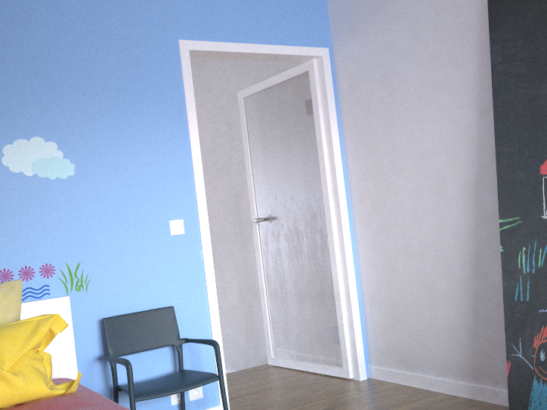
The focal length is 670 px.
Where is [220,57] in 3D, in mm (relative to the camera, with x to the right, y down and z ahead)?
(-317, -882, 4013)

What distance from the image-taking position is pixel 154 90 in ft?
12.0

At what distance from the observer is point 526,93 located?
299cm

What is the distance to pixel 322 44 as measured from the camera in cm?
428

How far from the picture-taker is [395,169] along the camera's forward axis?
3.90m

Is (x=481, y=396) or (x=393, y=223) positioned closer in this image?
(x=481, y=396)

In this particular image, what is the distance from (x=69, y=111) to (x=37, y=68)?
0.84 feet

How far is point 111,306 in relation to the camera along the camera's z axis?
3.44 m

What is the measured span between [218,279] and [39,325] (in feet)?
11.1

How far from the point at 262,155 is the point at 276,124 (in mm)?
285

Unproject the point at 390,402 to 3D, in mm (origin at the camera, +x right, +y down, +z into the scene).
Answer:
(642, 1081, 3622)

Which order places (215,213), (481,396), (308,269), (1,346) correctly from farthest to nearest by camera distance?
(215,213)
(308,269)
(481,396)
(1,346)

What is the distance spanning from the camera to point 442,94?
11.6ft

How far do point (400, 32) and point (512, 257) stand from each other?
58.0 inches

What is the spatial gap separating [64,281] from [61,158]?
0.62 m

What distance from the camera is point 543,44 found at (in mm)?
2921

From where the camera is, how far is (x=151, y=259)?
357 cm

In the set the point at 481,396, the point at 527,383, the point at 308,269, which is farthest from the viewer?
the point at 308,269

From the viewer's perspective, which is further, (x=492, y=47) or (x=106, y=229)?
(x=106, y=229)

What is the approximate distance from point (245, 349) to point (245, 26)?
286cm

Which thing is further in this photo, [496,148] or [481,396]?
[481,396]

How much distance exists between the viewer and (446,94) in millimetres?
3516

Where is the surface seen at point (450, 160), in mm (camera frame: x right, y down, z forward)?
(937, -235, 3524)
